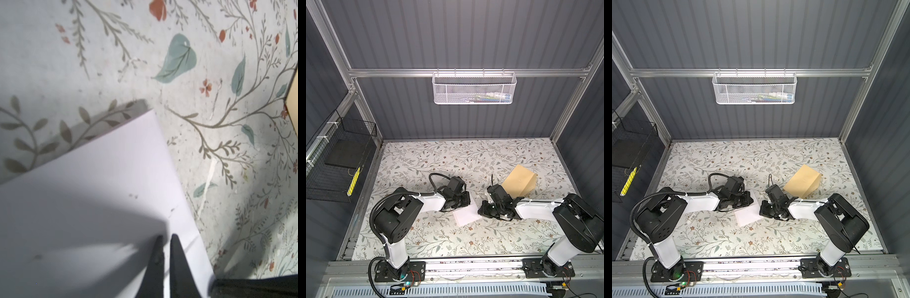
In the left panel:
Need depth of pixel (109, 225) from the camera. Answer: 8.1 centimeters
Need depth of pixel (184, 165) from the camera. Answer: 10.2 centimeters
Need depth of pixel (159, 19) from the camera. Answer: 8.7 centimeters
Need depth of pixel (54, 176) from the camera. Answer: 6.9 centimeters
Need depth of pixel (178, 213) from the camera. Answer: 10.2 centimeters
Need depth of pixel (238, 260) from the camera. Answer: 14.2 centimeters
